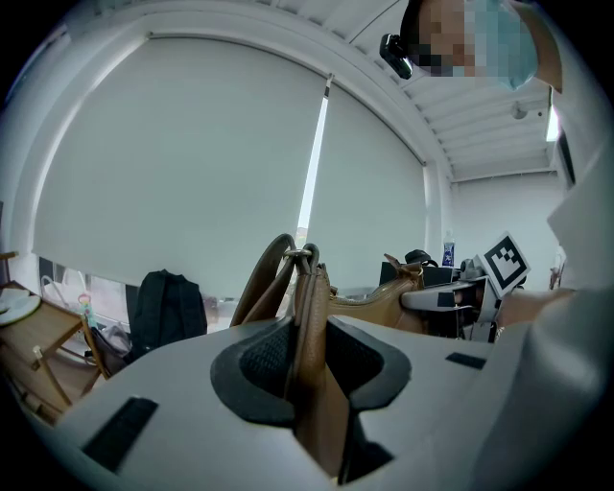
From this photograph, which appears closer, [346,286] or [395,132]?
[346,286]

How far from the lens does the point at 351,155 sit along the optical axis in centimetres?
97.0

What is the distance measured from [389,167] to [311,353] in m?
1.601

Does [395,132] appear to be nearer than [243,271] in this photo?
No

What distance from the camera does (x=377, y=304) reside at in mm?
164

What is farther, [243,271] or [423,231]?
[423,231]

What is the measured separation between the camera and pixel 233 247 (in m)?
0.653

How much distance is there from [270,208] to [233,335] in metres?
0.717

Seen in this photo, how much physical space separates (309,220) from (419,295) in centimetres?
69.4

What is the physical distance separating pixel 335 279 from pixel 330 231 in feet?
0.998

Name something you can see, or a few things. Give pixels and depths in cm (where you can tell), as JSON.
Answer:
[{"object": "strap ring", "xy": [299, 253]}, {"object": "bag", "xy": [384, 302], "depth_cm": 16.9}]

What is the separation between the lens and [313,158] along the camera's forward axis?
0.827 meters

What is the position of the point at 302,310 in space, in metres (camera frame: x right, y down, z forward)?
(-0.004, 0.047, 0.096)

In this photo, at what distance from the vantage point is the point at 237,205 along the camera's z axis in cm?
65.1

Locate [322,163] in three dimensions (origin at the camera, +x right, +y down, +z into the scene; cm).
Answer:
(9.6, -51.0, 85.4)

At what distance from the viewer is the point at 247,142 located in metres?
0.647

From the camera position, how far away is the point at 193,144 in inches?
20.35

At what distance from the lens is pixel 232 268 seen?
0.654 meters
